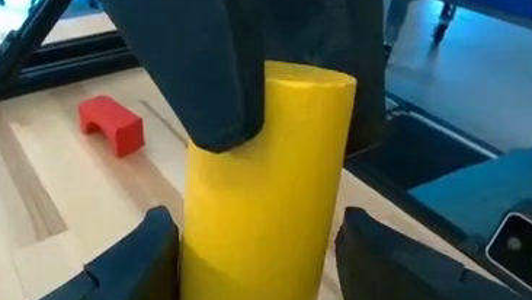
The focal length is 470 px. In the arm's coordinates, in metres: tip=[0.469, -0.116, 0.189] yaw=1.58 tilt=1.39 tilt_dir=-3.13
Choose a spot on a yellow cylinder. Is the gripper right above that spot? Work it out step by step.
Yellow cylinder: pixel (260, 188)
Going straight down, the gripper lands at: (256, 234)
Gap right in the image ≈ -0.001 m
Gap up in the image ≈ -0.019 m (as if seen from straight overhead; perspective puts the point's pixel above the landing spot)
Image right, in the arm's axes = (cos(yaw), sin(yaw)) = (cos(1.58), sin(1.58)) = (-0.009, 1.000)
Image up, in the arm's axes = (-sin(yaw), cos(yaw)) = (-1.000, -0.009)
Move = gap right × image right + gap up × image up = -0.001 × (-0.009, 1.000) + (-0.019) × (-1.000, -0.009) = (0.019, -0.001) m
Target = tip + move = (0.469, -0.116) + (0.019, -0.001) = (0.488, -0.117) m
Length of the move = √(0.019² + (-0.001)²) = 0.019 m
Lined up (within 0.02 m)? 0.019 < 0.02, so yes
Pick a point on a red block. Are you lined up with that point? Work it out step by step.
Red block: pixel (106, 118)
Going straight down, the gripper lands at: (256, 234)
Gap right in the image ≈ -0.105 m
Gap up in the image ≈ 0.285 m
Image right, in the arm's axes = (cos(yaw), sin(yaw)) = (cos(1.58), sin(1.58)) = (-0.009, 1.000)
Image up, in the arm's axes = (-sin(yaw), cos(yaw)) = (-1.000, -0.009)
Move = gap right × image right + gap up × image up = -0.105 × (-0.009, 1.000) + 0.285 × (-1.000, -0.009) = (-0.284, -0.108) m
Target = tip + move = (0.469, -0.116) + (-0.284, -0.108) = (0.185, -0.224) m
Length of the move = √((-0.284)² + (-0.108)²) = 0.304 m
Lined up (within 0.02 m)? 0.304 ≥ 0.02, so no
